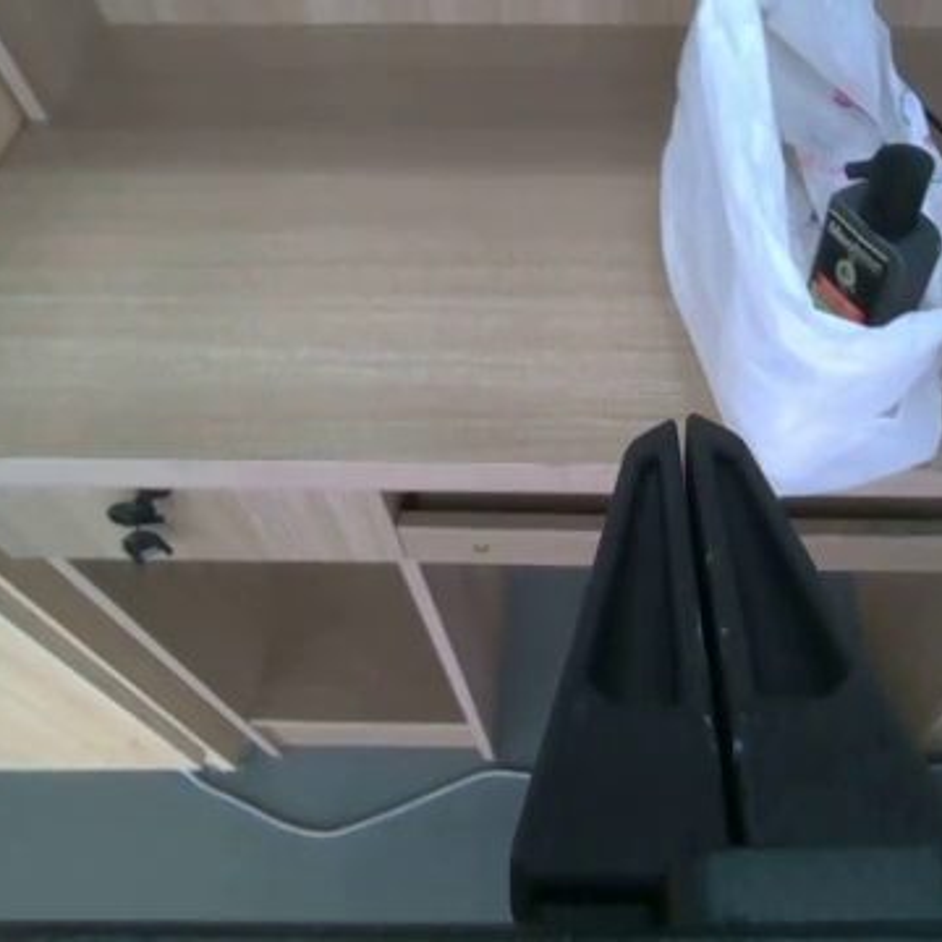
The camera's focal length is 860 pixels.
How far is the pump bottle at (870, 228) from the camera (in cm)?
47.0
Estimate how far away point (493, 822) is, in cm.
109.5
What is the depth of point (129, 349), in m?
0.553
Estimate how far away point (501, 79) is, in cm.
72.0
